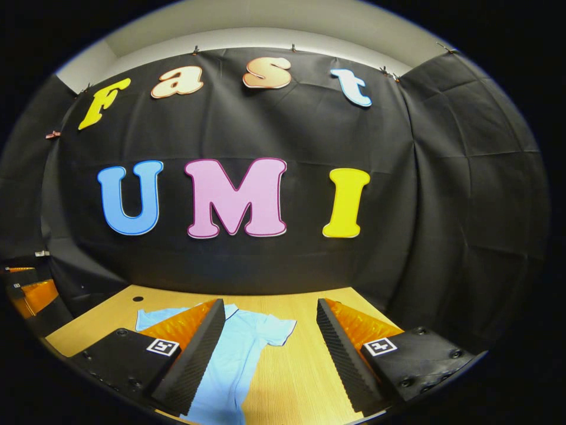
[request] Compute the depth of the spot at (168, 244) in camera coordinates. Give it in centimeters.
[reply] 61.6
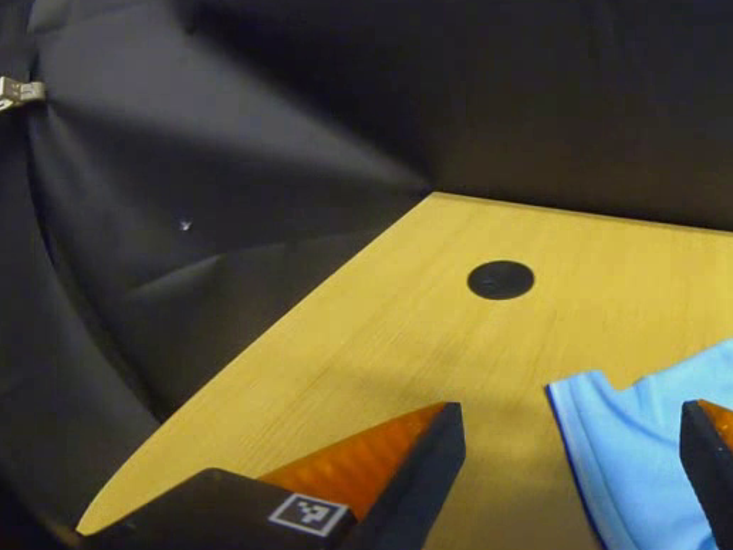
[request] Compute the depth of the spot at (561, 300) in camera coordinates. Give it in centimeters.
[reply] 30.2
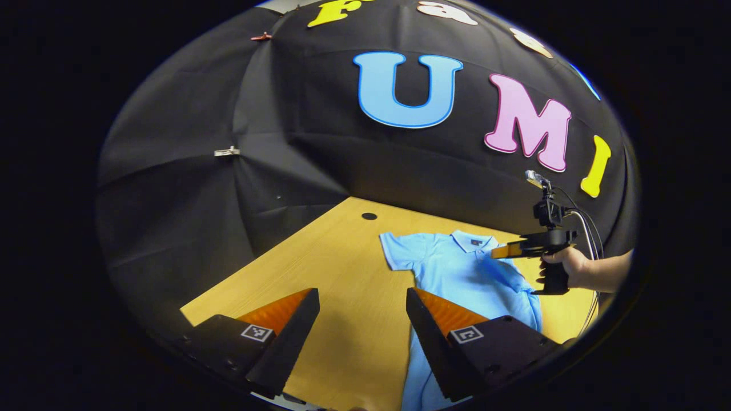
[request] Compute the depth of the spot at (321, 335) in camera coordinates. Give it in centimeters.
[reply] 20.5
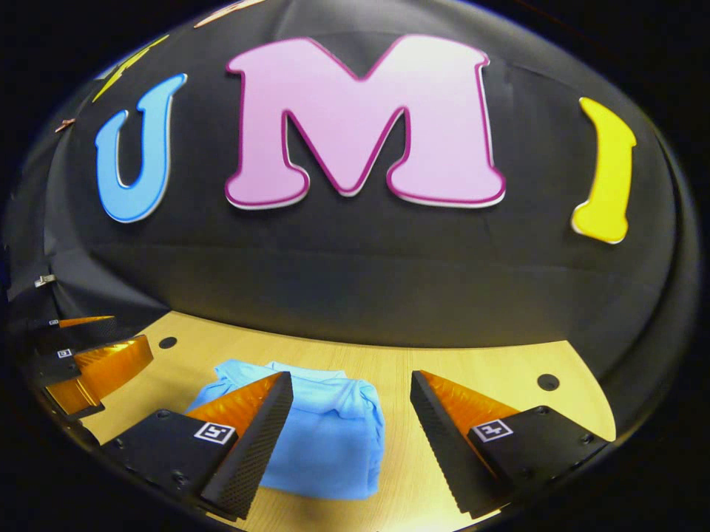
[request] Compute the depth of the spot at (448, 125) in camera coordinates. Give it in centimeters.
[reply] 21.4
